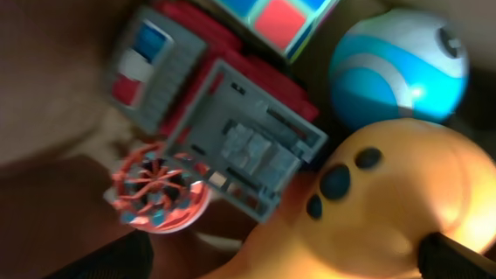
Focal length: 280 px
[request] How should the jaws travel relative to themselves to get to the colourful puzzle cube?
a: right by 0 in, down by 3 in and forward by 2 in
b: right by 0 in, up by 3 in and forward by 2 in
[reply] b: right by 0 in, up by 3 in and forward by 2 in
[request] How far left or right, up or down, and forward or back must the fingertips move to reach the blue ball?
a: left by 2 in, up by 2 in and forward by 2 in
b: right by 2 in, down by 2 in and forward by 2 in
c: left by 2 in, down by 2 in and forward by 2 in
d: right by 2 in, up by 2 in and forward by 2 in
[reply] d: right by 2 in, up by 2 in and forward by 2 in
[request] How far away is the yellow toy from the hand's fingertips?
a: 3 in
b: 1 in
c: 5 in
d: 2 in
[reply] d: 2 in
